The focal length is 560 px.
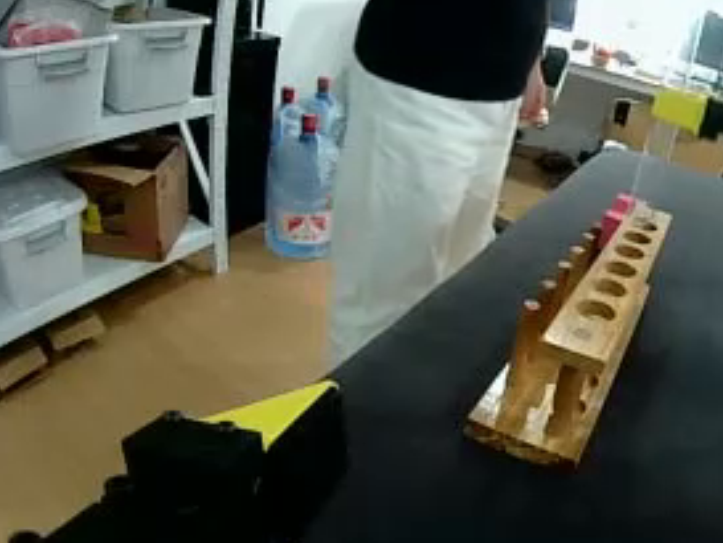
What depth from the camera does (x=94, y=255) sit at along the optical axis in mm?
1513

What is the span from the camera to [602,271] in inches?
12.78

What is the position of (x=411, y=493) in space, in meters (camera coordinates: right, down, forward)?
(0.020, 0.117, 0.278)

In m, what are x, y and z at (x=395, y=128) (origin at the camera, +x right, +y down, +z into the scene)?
(0.045, -0.200, 0.770)

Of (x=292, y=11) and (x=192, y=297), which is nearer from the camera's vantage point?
(x=192, y=297)

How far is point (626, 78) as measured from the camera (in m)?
2.149

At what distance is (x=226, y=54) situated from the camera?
4.950 feet

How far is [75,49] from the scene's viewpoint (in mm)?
1015

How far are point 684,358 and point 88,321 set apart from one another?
147.5 cm

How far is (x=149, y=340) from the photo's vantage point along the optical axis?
59.44 inches

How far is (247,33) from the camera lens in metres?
1.847

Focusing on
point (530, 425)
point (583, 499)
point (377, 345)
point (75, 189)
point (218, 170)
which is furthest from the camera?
point (218, 170)

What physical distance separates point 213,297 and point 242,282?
0.131 metres

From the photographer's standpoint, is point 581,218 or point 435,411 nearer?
point 435,411

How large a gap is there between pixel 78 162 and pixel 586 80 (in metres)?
2.440

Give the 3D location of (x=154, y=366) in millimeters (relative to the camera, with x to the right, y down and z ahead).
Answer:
(-569, 262, 1424)

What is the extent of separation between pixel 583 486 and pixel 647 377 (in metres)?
0.129

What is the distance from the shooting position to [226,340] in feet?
5.126

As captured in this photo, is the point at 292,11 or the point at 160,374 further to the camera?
the point at 292,11

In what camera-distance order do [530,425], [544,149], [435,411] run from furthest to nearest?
[544,149], [435,411], [530,425]

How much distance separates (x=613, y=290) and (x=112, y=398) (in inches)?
51.64

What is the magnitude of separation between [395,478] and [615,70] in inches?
96.19

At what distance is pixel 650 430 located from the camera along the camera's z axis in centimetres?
31.5
